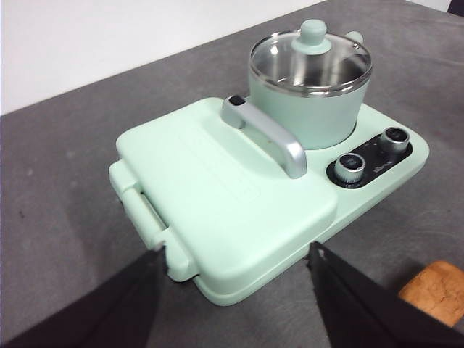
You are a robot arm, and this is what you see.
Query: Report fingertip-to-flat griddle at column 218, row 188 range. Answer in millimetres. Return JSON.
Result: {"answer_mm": 230}
